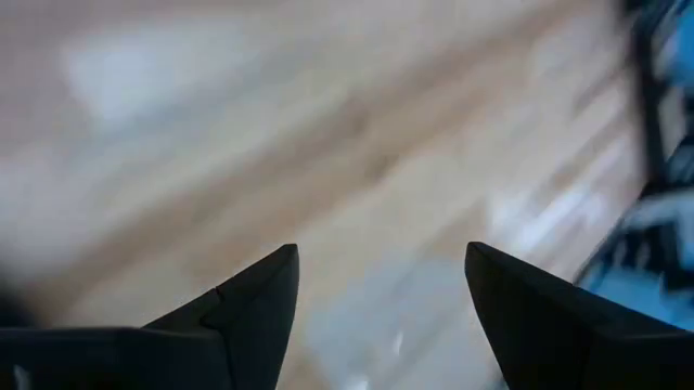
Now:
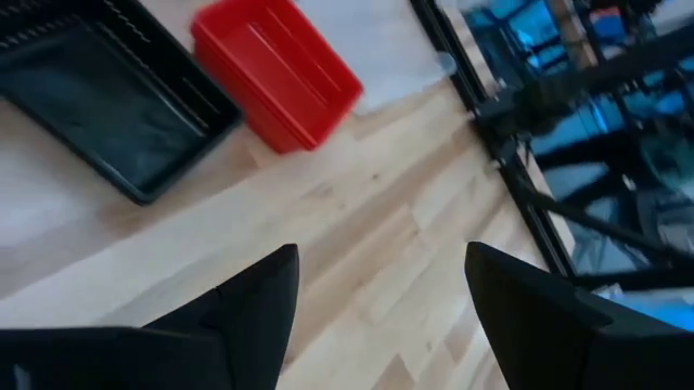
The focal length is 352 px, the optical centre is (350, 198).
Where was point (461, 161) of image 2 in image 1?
[583, 17]
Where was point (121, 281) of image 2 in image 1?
[243, 52]
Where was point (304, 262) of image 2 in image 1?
[409, 84]
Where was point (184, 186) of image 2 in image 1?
out of view
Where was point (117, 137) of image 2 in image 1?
out of view
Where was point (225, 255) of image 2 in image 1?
[337, 53]
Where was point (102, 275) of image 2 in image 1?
[226, 41]
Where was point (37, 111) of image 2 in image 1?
out of view
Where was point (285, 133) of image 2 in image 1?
out of view
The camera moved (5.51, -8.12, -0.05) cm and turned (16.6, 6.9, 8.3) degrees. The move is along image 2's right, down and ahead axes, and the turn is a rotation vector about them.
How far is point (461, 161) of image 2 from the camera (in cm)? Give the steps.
In image 1: (583, 17)
Lens distortion: small
Corrected for the turn = (583, 17) rotated by (-16.6, -6.9, -8.3) degrees = (490, 116)
Shift in y = 116 - 161 = -45 px
Pixels from centre = 116 - 198 = -82 px
Depth = (focal length · move down - pixels from centre · move ahead) / shift = (352 · (-8.12) - (-82) · (-0.05)) / (-45) = (-2858.24 - 4.1) / (-45) = -2862.34 / (-45) = 63.6 cm
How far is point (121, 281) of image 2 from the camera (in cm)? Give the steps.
In image 1: (243, 52)
Lens distortion: small
Corrected for the turn = (243, 52) rotated by (-16.6, -6.9, -8.3) degrees = (191, 176)
Shift in y = 176 - 281 = -105 px
Pixels from centre = 176 - 198 = -22 px
Depth = (focal length · move down - pixels from centre · move ahead) / shift = (352 · (-8.12) - (-22) · (-0.05)) / (-105) = (-2858.24 - 1.1) / (-105) = -2859.34 / (-105) = 27.2 cm
